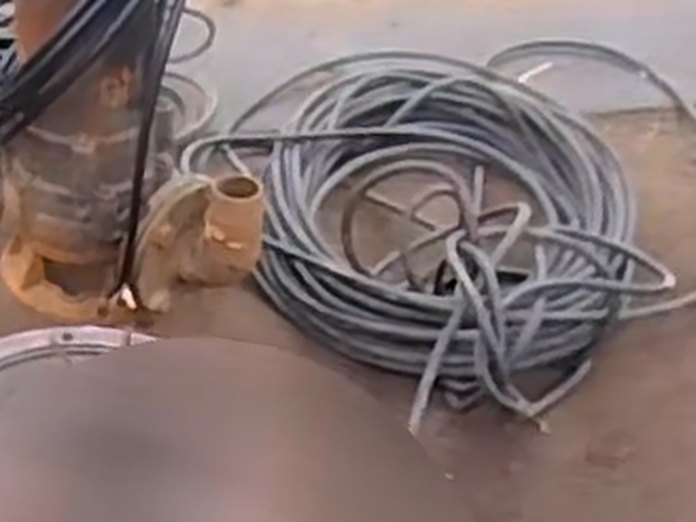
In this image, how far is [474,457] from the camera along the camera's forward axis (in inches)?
43.65

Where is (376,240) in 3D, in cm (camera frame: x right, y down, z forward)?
(2.4, -2.0, 132.9)

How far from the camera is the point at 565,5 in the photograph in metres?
1.75

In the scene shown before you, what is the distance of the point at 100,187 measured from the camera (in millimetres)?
1120

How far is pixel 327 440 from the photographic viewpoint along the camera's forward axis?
2.170 feet

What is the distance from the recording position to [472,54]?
1.71 metres

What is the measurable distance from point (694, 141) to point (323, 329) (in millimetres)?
592

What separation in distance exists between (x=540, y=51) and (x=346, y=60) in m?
0.26

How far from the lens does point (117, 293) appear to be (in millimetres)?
1112

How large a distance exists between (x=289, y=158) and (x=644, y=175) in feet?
1.41

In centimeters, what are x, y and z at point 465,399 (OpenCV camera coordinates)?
(10.0, 12.7, 114.5)

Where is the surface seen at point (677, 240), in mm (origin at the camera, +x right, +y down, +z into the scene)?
(346, -18, 1446)

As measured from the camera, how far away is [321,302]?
123.2cm

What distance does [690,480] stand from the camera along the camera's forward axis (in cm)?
116.9

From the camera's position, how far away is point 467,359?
1.12m
